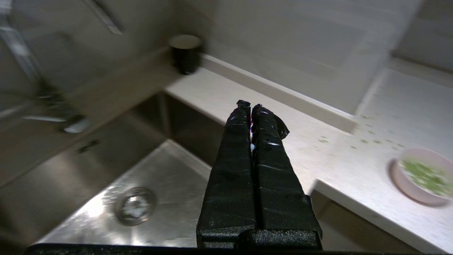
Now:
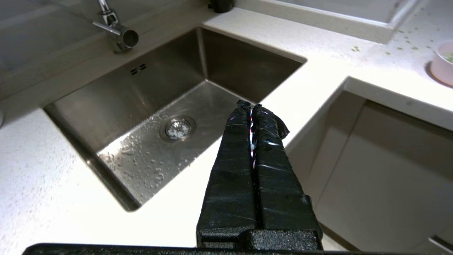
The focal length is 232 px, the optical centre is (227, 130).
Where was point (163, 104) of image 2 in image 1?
[119, 173]
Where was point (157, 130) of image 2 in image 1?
[111, 208]
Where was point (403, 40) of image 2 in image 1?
[367, 129]
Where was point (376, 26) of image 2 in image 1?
[342, 117]
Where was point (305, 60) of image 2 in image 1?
hidden
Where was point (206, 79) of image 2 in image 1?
[169, 140]
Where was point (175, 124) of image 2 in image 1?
[132, 199]
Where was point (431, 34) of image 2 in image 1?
[390, 123]
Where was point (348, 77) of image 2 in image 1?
[317, 180]
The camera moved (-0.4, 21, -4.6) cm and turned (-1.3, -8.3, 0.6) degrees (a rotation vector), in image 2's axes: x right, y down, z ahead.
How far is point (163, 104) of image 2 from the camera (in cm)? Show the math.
Same point in image 1: (119, 173)
Lens distortion: small
Without the rotation = (119, 173) rotated by (1.3, 8.3, -0.6) degrees = (158, 166)
Shift in y = 166 − 104 = 62 px
Pixels from centre = 166 − 130 = 36 px
Depth = (focal length × move down − pixels from centre × move ahead) ÷ shift = (232 × 21 − 36 × (-4.6)) ÷ 62 = (4872 − (-165.6)) ÷ 62 = 5037.6 ÷ 62 = 81.3 cm
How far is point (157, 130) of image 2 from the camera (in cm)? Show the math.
Same point in image 1: (111, 208)
Lens distortion: small
Without the rotation = (111, 208) rotated by (1.3, 8.3, -0.6) degrees = (152, 199)
Shift in y = 199 − 130 = 69 px
Pixels from centre = 199 − 130 = 69 px
Depth = (focal length × move down − pixels from centre × move ahead) ÷ shift = (232 × 21 − 69 × (-4.6)) ÷ 69 = (4872 − (-317.4)) ÷ 69 = 5189.4 ÷ 69 = 75.2 cm
